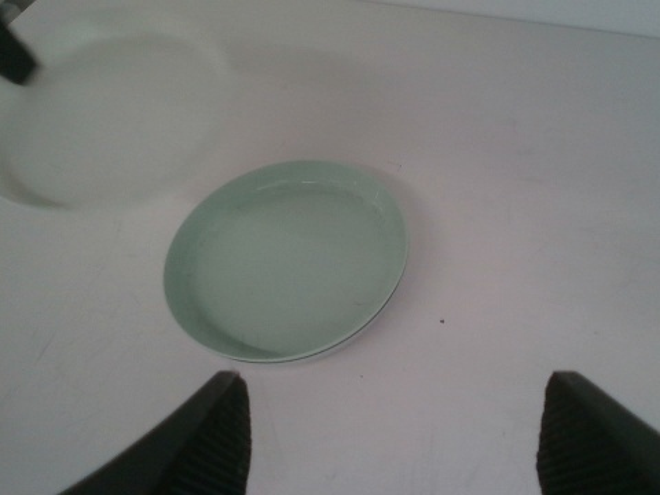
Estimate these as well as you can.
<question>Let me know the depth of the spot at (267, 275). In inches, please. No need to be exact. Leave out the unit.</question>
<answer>19</answer>
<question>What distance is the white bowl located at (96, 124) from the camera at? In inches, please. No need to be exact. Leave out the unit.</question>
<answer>24</answer>
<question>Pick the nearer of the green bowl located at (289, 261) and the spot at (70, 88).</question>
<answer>green bowl located at (289, 261)</answer>
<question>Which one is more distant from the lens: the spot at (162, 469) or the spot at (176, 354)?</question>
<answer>spot at (176, 354)</answer>
